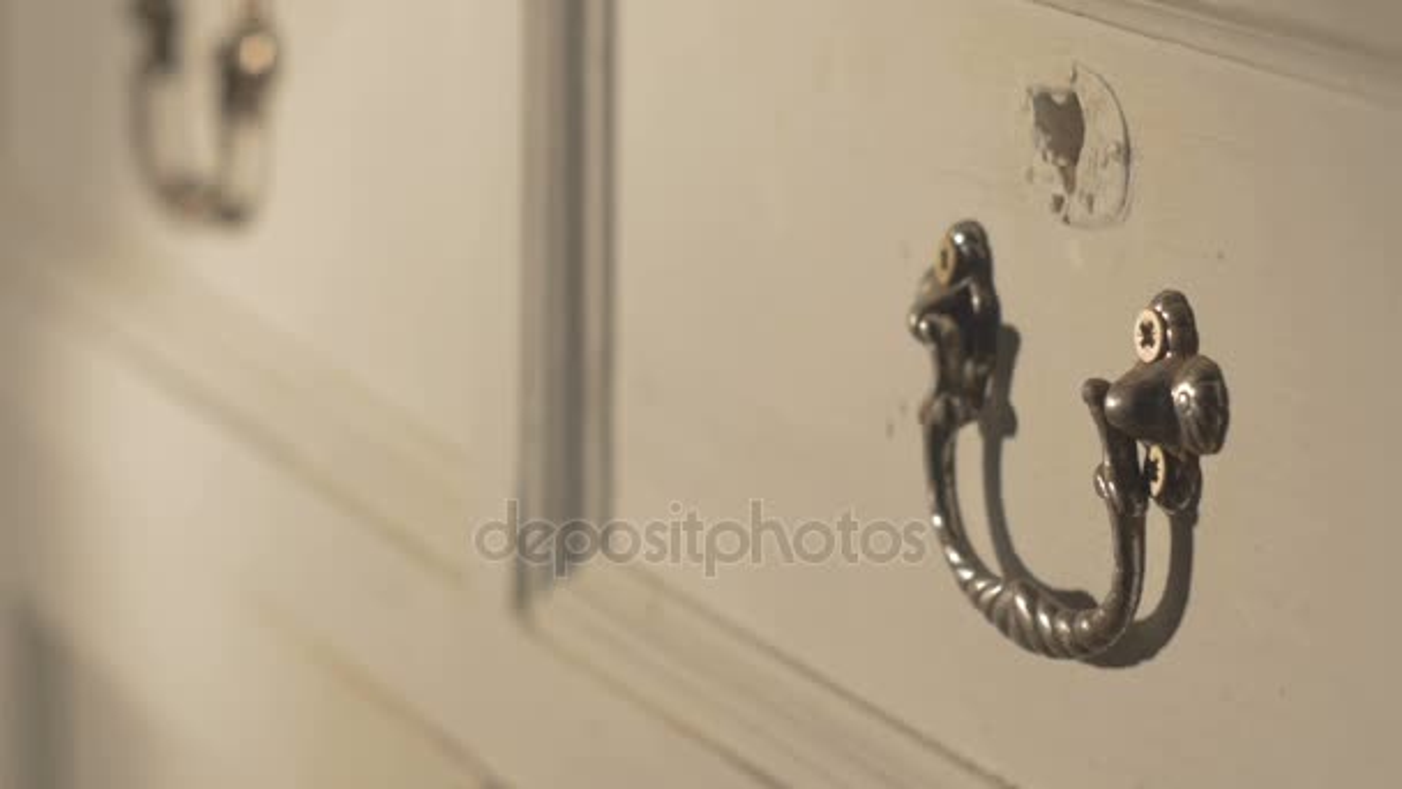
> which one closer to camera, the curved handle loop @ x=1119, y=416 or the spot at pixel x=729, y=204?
Should be the curved handle loop @ x=1119, y=416.
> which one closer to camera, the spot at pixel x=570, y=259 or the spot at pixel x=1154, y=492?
Should be the spot at pixel x=1154, y=492.
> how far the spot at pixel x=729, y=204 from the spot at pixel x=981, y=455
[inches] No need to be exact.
That's roughly 3 inches.
